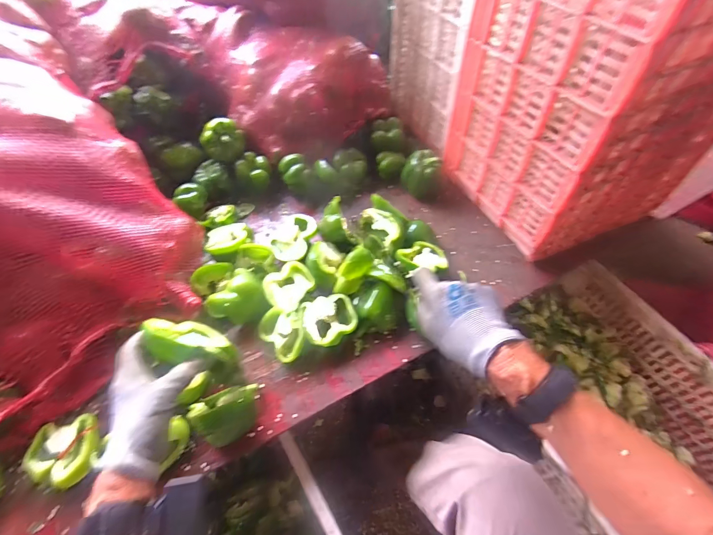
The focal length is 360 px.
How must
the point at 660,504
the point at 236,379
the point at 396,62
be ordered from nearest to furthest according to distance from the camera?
the point at 660,504
the point at 236,379
the point at 396,62

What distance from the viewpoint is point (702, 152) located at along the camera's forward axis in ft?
2.05

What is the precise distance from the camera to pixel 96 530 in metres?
0.28

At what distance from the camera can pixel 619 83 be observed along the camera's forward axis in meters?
0.43

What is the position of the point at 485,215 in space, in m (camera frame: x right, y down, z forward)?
(0.263, -0.105, 0.725)

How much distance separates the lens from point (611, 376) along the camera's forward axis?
74.0cm

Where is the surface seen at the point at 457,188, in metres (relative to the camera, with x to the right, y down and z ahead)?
(0.217, -0.171, 0.766)

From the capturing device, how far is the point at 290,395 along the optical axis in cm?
51.7

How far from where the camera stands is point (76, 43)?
0.77 m

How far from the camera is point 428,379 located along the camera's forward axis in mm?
873

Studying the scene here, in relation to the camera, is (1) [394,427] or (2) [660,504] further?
(1) [394,427]

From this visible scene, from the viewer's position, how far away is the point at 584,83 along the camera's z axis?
46.8cm

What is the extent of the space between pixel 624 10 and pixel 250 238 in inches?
24.04

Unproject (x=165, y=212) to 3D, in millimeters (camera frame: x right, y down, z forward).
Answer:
(-321, -92, 597)

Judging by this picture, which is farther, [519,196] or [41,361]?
[519,196]

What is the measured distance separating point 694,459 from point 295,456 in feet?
2.48

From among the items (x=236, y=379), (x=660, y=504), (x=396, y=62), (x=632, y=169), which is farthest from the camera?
(x=396, y=62)

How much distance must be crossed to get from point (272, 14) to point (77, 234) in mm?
676

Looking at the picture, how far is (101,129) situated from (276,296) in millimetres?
397

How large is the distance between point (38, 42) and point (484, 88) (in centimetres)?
82.5

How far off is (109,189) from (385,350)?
0.49 metres

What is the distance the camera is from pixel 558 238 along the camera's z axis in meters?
0.64

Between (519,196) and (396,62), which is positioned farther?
(396,62)
